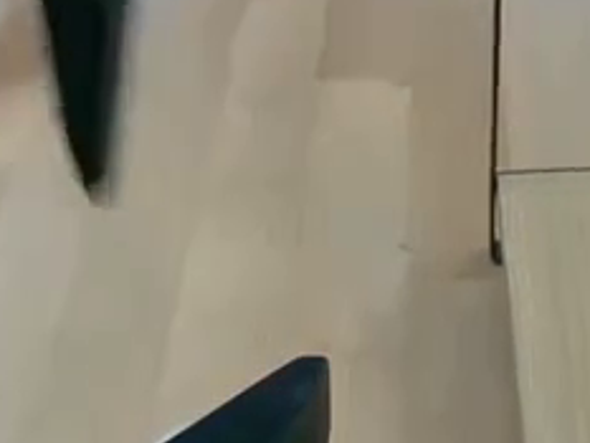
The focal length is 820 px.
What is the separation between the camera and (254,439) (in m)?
0.082

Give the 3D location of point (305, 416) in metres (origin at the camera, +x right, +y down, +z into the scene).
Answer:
(0.001, 0.022, 0.091)

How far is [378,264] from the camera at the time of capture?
0.343 metres

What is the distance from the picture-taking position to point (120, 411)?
31.6 centimetres

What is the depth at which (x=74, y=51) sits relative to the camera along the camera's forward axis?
146 millimetres

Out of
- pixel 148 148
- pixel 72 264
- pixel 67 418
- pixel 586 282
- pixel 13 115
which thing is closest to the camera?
pixel 586 282

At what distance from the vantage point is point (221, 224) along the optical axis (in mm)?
372

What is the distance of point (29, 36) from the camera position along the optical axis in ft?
1.608

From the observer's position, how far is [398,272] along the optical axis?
339mm

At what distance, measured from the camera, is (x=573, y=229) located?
28.1 cm

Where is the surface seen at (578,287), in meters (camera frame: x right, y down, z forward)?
(0.095, 0.022, 0.265)

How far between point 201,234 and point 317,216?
5.1 cm

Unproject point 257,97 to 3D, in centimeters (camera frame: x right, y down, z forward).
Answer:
(-1.8, -6.2, 42.7)

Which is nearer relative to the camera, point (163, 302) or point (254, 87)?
point (163, 302)

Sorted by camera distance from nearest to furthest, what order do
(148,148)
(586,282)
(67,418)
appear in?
(586,282)
(67,418)
(148,148)

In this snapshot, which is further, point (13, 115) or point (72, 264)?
point (13, 115)

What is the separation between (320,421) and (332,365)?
217 mm

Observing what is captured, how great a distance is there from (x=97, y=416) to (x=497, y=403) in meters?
0.149

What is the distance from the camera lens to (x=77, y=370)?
33.2 centimetres

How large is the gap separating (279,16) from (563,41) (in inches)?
6.20

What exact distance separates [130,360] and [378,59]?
204mm

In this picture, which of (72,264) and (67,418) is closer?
(67,418)

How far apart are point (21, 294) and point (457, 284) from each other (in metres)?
0.183
